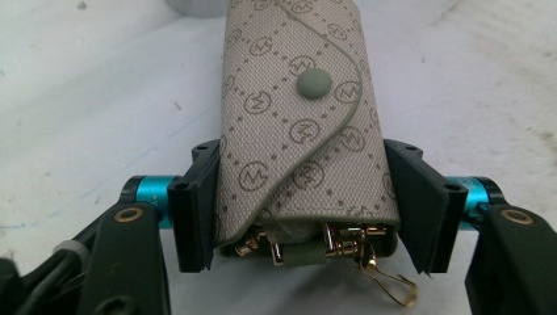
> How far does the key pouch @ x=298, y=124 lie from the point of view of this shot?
3.0 in
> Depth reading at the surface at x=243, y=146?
3.1 in
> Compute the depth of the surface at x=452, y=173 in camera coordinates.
4.3 in
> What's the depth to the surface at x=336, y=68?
3.3 in
